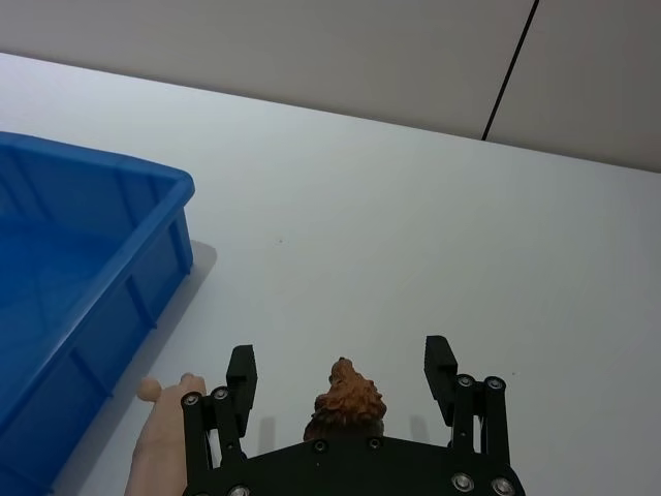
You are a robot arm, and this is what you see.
What is the depth value of pixel column 317, row 338?
[A] 0.271m [B] 0.189m
=> [A]
Depth of pixel column 646, row 404 from the viewer?
[A] 0.251m [B] 0.443m
=> [A]
Does pixel column 473, row 223 appear deeper in the image than pixel column 446, row 80?
[A] Yes [B] No
=> [B]
